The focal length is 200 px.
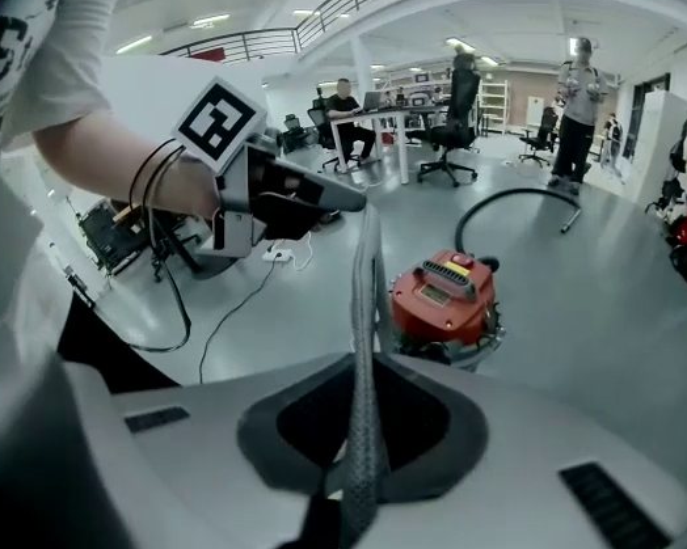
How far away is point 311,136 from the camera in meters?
5.374

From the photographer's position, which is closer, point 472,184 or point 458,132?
point 458,132

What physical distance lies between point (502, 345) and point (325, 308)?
2.668 ft

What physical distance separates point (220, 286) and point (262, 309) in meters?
0.505

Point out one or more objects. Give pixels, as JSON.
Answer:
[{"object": "grey textured strip", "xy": [361, 355]}]

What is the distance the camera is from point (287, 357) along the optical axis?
0.849 meters

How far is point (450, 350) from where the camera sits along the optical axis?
13.41 inches

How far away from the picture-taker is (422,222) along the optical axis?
1317 millimetres

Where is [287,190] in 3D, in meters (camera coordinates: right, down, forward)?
(-0.055, -0.080, 0.179)

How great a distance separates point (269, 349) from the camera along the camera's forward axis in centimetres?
89.5

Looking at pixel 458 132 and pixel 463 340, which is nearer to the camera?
pixel 463 340

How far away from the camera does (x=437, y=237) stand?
3.818 feet

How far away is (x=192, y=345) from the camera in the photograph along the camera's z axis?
0.994 metres

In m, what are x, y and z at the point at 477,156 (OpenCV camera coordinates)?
(1.964, -1.731, 2.207)

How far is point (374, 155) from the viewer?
113.32 inches

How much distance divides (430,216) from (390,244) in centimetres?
43.7

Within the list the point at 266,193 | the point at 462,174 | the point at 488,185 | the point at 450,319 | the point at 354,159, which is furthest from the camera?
the point at 354,159

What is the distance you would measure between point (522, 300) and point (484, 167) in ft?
6.825
